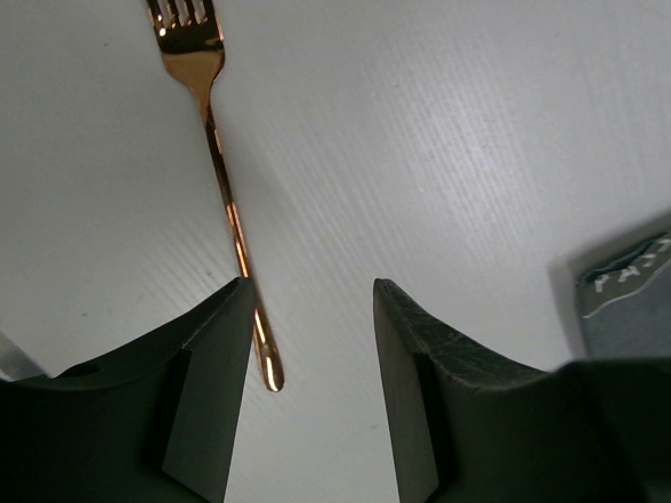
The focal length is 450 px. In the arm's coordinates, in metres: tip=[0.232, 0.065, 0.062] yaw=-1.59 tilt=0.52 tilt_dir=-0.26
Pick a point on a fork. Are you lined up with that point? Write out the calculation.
Fork: at (190, 37)
Where the gripper would land: (298, 226)
Error right in the picture ≈ -0.038 m
Error up in the picture ≈ 0.079 m
Picture right, in the arm's axes = (cos(yaw), sin(yaw)) = (cos(-1.59), sin(-1.59)) = (-0.019, -1.000)
Picture up, in the arm's axes = (-sin(yaw), cos(yaw)) = (1.000, -0.019)
Move = error right × picture right + error up × picture up = -0.038 × (-0.019, -1.000) + 0.079 × (1.000, -0.019) = (0.080, 0.036) m
New position = tip + move = (0.232, 0.065) + (0.080, 0.036) = (0.312, 0.101) m
Length of the move = √(0.080² + 0.036²) = 0.088 m
Lined up (within 0.02 m)? 0.088 ≥ 0.02, so no
